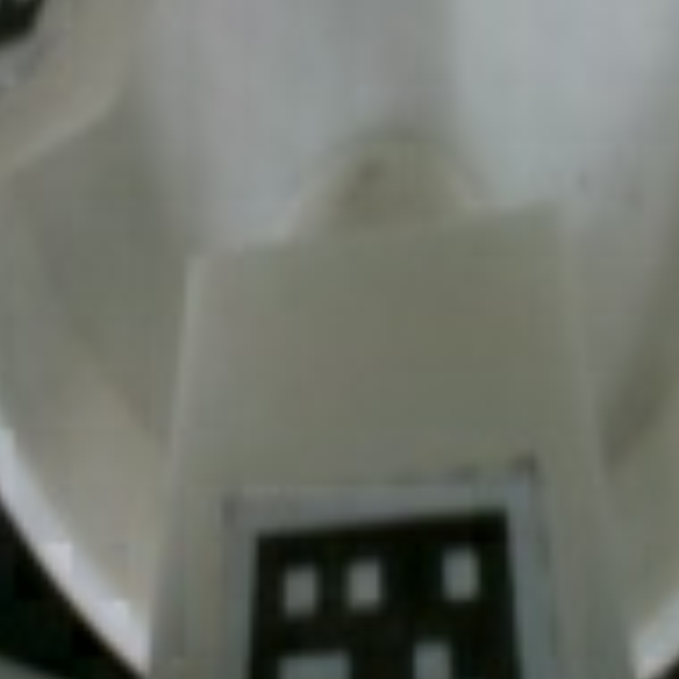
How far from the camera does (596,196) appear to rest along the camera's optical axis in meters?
0.136

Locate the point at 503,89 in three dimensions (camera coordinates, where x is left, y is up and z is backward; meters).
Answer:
(-0.020, 0.017, -0.134)

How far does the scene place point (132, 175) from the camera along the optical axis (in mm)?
141

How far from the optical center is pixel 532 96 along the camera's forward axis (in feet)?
0.440

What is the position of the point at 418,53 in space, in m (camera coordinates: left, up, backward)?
(-0.009, 0.019, -0.134)

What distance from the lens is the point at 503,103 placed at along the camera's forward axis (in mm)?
135

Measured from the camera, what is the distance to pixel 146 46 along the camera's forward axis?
13.7 cm

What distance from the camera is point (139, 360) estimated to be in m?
0.145

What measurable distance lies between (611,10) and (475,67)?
0.016m

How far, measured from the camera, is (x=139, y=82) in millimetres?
138

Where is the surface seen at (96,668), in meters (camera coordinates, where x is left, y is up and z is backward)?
(0.034, -0.026, -0.159)

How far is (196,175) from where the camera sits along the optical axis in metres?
0.140

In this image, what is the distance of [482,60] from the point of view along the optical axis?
134 mm
